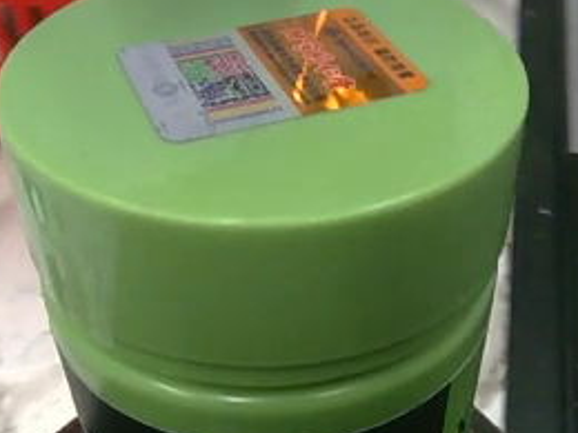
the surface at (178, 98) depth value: 7.7 centimeters.
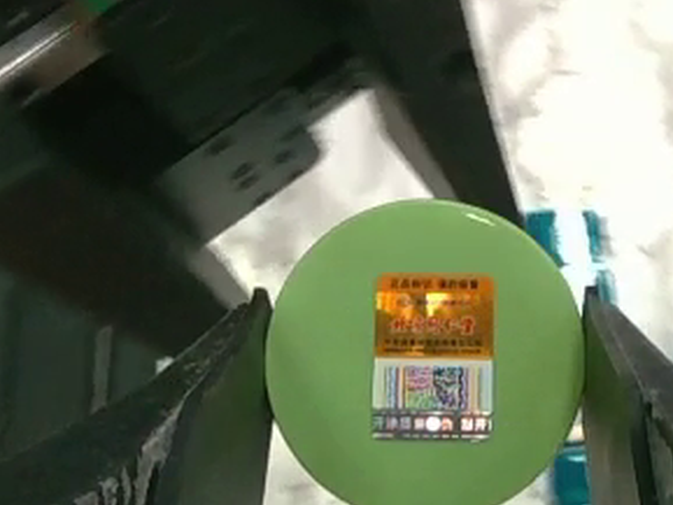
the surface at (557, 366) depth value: 13.7 centimeters.
